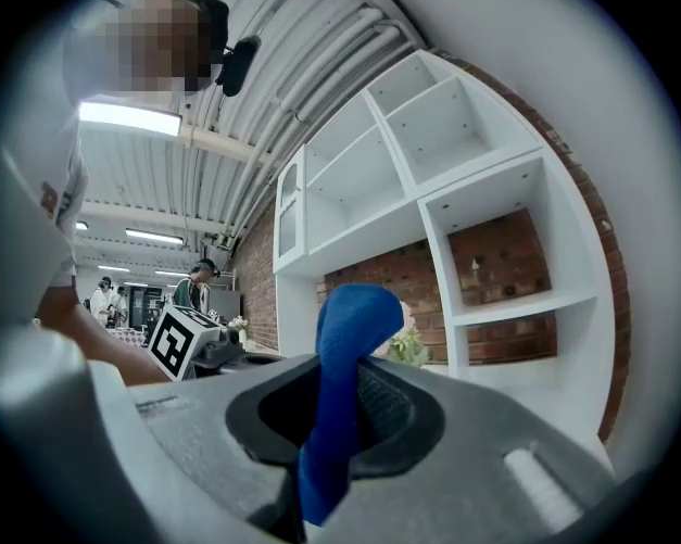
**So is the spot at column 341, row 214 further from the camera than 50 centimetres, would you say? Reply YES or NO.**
YES

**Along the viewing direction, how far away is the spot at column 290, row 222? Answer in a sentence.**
The spot at column 290, row 222 lies at roughly 73.5 centimetres from the camera.

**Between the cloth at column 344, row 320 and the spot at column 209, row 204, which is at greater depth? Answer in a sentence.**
As for the cloth at column 344, row 320 and the spot at column 209, row 204, the farther away is the spot at column 209, row 204.

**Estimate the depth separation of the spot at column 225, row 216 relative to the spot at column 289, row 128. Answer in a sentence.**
The range offset of the spot at column 225, row 216 beyond the spot at column 289, row 128 is 153.3 centimetres.

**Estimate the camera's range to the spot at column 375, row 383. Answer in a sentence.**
Measured from the camera, the spot at column 375, row 383 is 7.8 centimetres away.

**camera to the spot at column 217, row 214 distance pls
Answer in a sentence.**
The spot at column 217, row 214 appears at a camera distance of 251.8 centimetres.

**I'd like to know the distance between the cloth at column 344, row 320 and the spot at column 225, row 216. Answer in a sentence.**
The 3D distance between the cloth at column 344, row 320 and the spot at column 225, row 216 comes to 348.1 centimetres.

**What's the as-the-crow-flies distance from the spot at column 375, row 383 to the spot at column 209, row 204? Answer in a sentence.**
The spot at column 209, row 204 lies at a distance from the spot at column 375, row 383 of about 334.9 centimetres.

